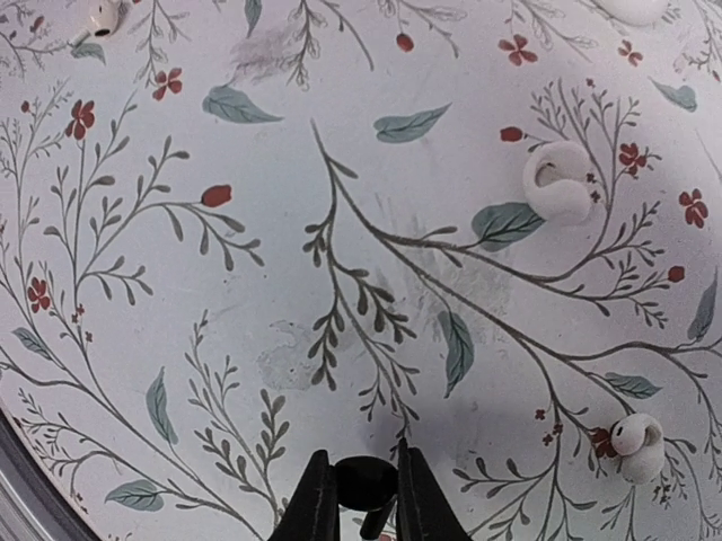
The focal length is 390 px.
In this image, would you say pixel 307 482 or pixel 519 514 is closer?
pixel 307 482

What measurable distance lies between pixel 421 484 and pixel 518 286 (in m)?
0.069

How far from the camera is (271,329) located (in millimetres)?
118

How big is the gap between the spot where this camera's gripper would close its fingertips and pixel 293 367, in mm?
39

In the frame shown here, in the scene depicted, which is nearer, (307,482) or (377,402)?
(307,482)

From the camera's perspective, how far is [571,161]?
0.109m

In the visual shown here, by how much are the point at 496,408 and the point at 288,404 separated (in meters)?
0.067

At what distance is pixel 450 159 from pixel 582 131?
2.05 inches

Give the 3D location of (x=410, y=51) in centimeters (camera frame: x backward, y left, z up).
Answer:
(-12.0, -1.7, 7.6)

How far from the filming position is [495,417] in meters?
0.114

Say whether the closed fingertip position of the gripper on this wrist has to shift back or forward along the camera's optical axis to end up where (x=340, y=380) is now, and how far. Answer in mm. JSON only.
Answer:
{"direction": "forward", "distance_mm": 23}

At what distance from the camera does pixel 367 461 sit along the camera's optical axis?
0.083 meters

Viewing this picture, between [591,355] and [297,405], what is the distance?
0.100m

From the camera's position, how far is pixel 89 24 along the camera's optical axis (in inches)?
4.63

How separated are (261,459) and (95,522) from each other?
0.101 meters

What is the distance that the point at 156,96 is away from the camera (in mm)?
124

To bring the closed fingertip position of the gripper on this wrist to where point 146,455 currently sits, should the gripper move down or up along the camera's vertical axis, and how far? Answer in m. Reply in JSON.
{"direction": "down", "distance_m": 0.019}

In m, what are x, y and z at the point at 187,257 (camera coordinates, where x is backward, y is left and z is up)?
(-0.120, 0.059, 0.004)

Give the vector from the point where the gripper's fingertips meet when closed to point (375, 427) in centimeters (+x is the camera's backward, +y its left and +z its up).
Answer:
(-2.2, -0.3, 0.2)

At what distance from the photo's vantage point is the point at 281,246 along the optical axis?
11.9cm

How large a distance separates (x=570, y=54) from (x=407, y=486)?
0.152 metres

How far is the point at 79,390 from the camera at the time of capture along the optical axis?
0.121 meters

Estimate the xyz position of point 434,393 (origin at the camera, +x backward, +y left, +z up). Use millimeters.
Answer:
(-115, -23, -39)

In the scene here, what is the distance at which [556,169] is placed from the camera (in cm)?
11.1
